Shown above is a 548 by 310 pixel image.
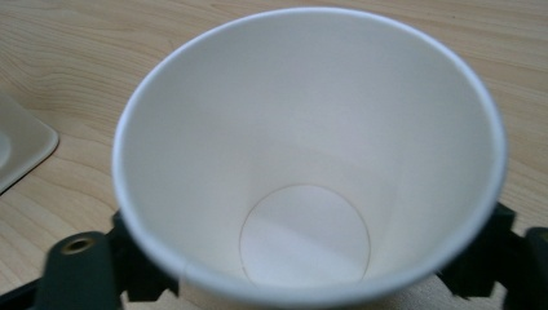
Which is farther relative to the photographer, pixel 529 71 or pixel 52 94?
pixel 52 94

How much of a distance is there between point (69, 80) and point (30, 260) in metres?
0.14

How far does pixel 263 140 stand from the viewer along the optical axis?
91 millimetres

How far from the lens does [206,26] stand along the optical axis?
23.9 cm

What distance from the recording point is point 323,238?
0.332 feet

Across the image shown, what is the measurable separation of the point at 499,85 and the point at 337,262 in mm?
152

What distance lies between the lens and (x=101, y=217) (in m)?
0.14

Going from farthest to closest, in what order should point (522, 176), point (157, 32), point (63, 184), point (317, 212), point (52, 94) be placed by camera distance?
point (157, 32), point (52, 94), point (63, 184), point (522, 176), point (317, 212)

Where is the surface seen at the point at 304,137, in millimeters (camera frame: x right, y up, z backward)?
(10, 6, -93)

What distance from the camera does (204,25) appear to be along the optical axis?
0.24 meters

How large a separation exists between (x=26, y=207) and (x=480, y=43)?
0.958ft

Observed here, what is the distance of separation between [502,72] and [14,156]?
11.21 inches

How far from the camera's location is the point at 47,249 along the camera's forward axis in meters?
0.13

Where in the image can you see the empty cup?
[304, 160]

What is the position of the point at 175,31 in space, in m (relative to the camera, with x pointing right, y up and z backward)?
(-0.084, 0.105, -0.238)

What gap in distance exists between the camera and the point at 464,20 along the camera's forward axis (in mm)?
209

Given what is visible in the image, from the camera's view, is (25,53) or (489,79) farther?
(25,53)

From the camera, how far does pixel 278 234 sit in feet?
0.34
